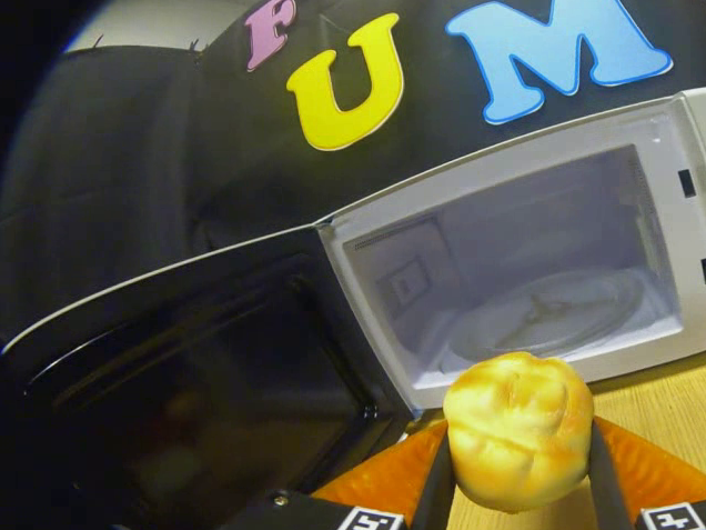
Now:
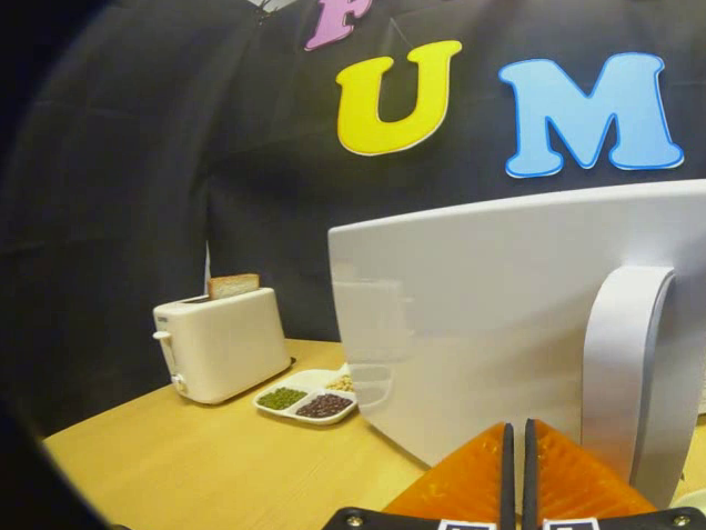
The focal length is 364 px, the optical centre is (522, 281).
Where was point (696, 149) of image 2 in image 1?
[682, 50]
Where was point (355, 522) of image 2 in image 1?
on the gripper
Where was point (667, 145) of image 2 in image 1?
[650, 51]
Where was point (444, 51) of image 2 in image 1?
[382, 26]
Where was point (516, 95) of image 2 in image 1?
[471, 43]
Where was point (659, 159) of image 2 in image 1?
[646, 67]
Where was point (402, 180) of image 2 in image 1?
[387, 159]
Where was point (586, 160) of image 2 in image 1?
[568, 87]
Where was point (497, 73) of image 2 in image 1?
[444, 30]
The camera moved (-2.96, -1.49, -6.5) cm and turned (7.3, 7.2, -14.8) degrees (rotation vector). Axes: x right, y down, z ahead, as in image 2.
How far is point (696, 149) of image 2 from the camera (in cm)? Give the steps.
Same point in image 1: (682, 50)
Lens distortion: too large to triangulate
Depth ≈ 59.4 cm
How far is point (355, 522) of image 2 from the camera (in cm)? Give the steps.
Same point in image 1: it moves with the camera, so can't triangulate
Depth ≈ 6.0 cm
